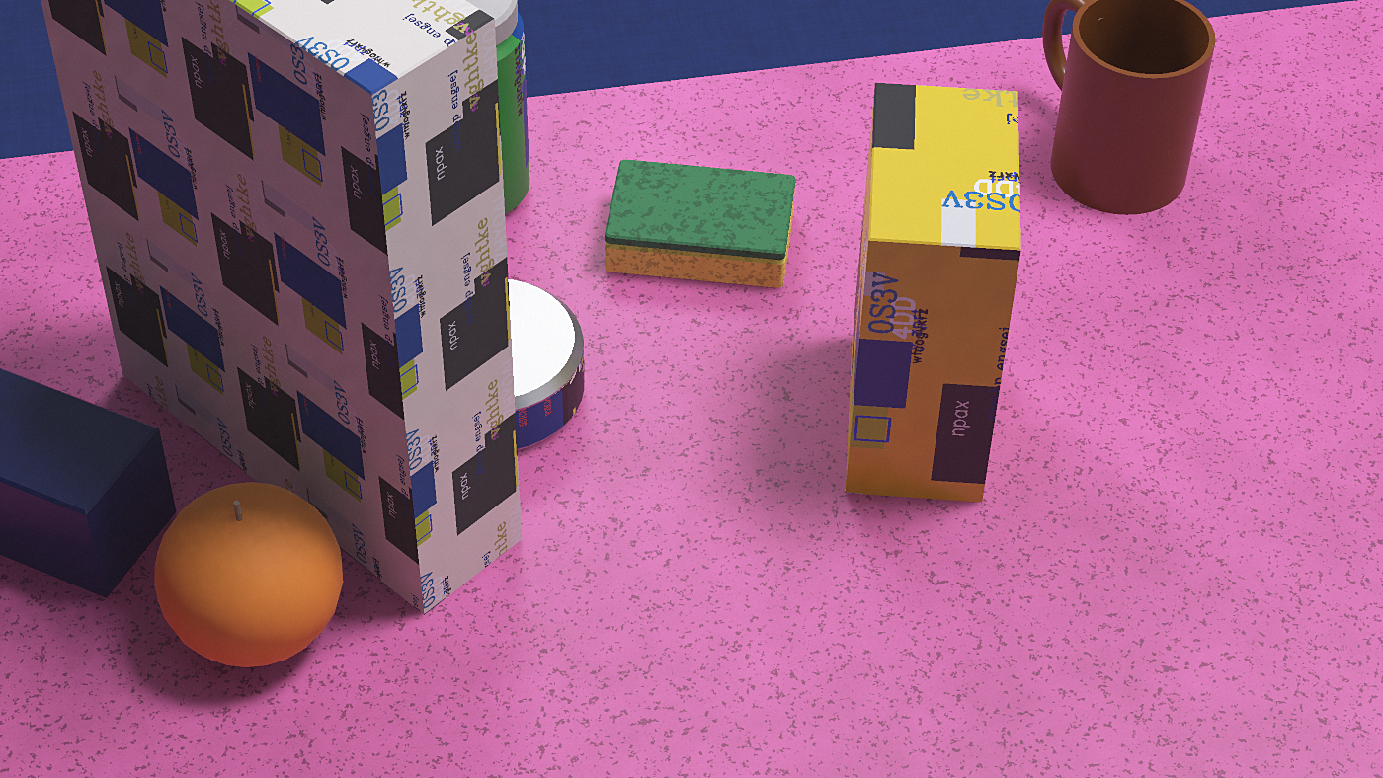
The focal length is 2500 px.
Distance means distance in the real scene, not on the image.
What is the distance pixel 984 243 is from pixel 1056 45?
11.98 inches

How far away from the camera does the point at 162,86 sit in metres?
0.96

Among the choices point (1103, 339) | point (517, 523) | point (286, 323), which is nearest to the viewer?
point (286, 323)

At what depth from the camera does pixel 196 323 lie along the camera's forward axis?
3.483 feet

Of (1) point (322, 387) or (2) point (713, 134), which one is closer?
(1) point (322, 387)

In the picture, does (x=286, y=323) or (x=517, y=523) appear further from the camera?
(x=517, y=523)

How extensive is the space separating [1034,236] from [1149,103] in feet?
0.29

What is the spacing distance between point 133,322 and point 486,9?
21.5 cm

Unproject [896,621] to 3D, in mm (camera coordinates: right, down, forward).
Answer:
(87, 99, 1063)

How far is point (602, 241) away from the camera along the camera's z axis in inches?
48.06

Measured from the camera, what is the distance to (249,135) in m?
0.93

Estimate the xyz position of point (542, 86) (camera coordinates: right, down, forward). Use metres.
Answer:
(-0.143, -0.292, 2.407)

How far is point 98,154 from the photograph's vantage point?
3.404 feet

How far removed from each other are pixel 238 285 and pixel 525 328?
0.530ft

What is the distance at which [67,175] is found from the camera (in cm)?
124.7

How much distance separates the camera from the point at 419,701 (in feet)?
3.38

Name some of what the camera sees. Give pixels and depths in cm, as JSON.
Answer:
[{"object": "mug", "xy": [1123, 113], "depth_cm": 119.3}, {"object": "sponge", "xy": [699, 223], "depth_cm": 119.3}]

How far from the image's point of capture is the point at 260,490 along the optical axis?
40.16 inches
